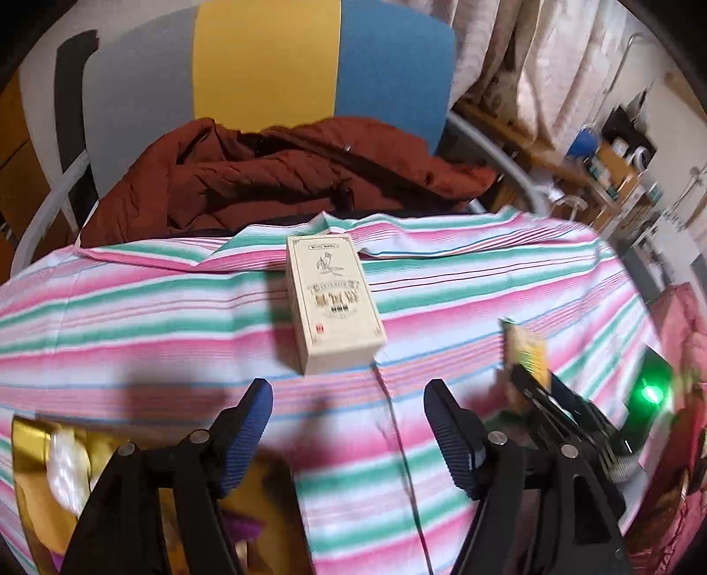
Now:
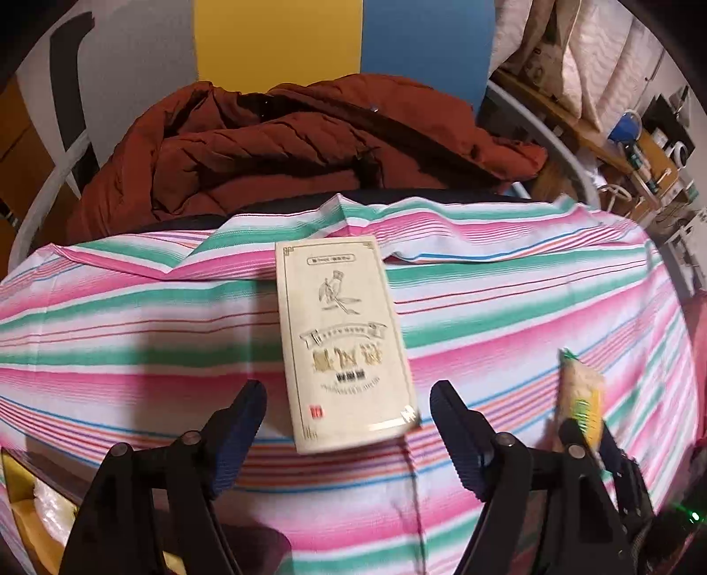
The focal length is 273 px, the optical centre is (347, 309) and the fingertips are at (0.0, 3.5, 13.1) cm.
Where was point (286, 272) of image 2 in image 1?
[296, 254]
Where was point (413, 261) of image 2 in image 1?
[377, 256]
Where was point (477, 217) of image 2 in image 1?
[426, 227]
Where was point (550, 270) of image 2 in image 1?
[489, 262]
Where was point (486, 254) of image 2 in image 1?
[432, 251]
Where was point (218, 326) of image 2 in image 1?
[237, 303]
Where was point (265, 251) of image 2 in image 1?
[273, 250]
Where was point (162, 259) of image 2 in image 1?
[189, 256]
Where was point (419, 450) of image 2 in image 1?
[392, 383]
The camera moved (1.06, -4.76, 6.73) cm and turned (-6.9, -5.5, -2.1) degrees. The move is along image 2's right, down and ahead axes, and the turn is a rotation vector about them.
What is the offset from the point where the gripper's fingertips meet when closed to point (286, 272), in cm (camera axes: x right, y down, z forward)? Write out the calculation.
Same point in image 1: (296, 254)
Lens distortion: small
With the camera's turn undone = (296, 254) rotated by (6.9, 5.5, 2.1) degrees = (324, 218)
Parallax in y = 218 − 272 = -54 px
Pixels from centre = 218 − 309 = -91 px
Depth = (focal length × move down − pixels from centre × move ahead) ÷ parallax = (273 × (-4.76) − (-91) × 6.73) ÷ (-54) = (-1299.48 − (-612.43)) ÷ (-54) = -687.05 ÷ (-54) = 12.7 cm
Right of the camera = (x − centre x) × depth ÷ focal length = (286 − 347) × 12.7 ÷ 273 = -2.8 cm
Down from the camera = (y − centre y) × depth ÷ focal length = (272 − 309) × 12.7 ÷ 273 = -1.7 cm
From the fingertips = (right, down, depth) − fingertips = (-2.8, -1.7, 12.7) − (0.0, 3.5, 13.1) = (-2.8, -5.2, -0.4) cm
If I closed now, would that point be between the fingertips? no
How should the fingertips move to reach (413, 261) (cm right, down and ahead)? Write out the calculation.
Same point in image 1: (377, 256)
Lens distortion: small
With the camera's turn undone = (377, 256) rotated by (6.9, 5.5, 2.1) degrees = (408, 221)
Parallax in y = 221 − 261 = -40 px
Pixels from centre = 221 − 309 = -88 px
Depth = (focal length × move down − pixels from centre × move ahead) ÷ parallax = (273 × (-4.76) − (-88) × 6.73) ÷ (-40) = (-1299.48 − (-592.24)) ÷ (-40) = -707.24 ÷ (-40) = 17.7 cm
Right of the camera = (x − centre x) × depth ÷ focal length = (413 − 347) × 17.7 ÷ 273 = 4.3 cm
Down from the camera = (y − centre y) × depth ÷ focal length = (261 − 309) × 17.7 ÷ 273 = -3.1 cm
From the fingertips = (right, down, depth) − fingertips = (4.3, -3.1, 17.7) − (0.0, 3.5, 13.1) = (4.3, -6.6, 4.6) cm
If I closed now, would that point be between the fingertips? no
